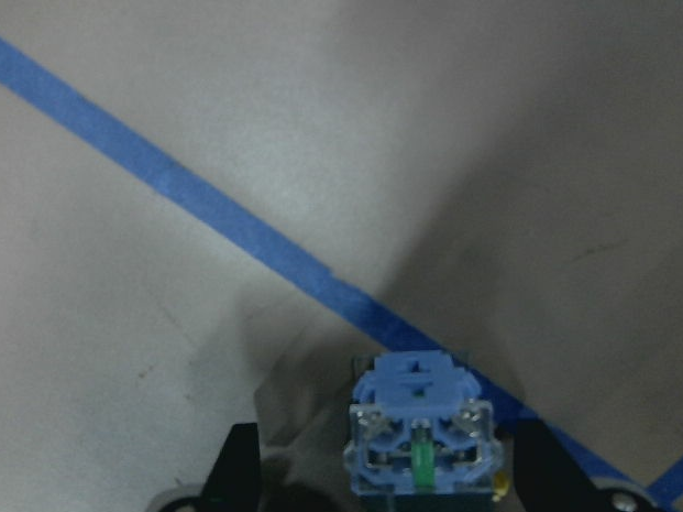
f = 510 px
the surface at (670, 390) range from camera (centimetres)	14.2
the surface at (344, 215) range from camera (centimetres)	13.3
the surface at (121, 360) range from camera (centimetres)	15.0
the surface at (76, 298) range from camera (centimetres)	14.4
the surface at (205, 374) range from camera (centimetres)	14.9
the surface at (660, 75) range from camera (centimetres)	11.8
